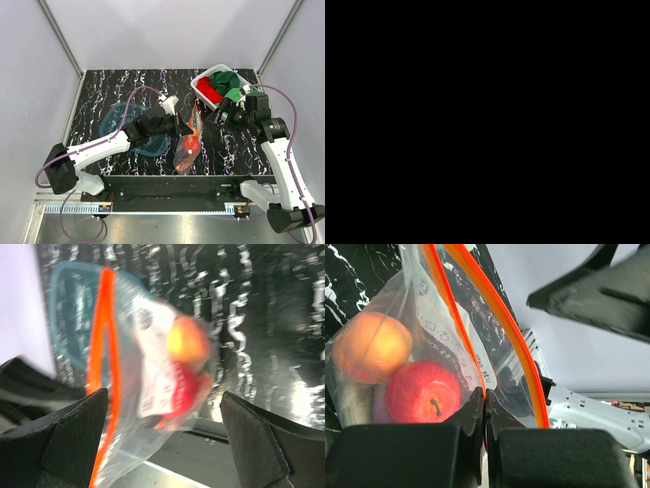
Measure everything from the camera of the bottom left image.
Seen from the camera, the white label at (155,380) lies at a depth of 0.24 m.
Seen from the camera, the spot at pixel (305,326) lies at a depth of 0.29 m.
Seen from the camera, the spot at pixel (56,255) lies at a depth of 0.63 m.
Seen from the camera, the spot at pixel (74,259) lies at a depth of 0.58 m.
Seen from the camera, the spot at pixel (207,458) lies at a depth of 0.43 m.
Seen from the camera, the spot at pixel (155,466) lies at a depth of 0.54 m.
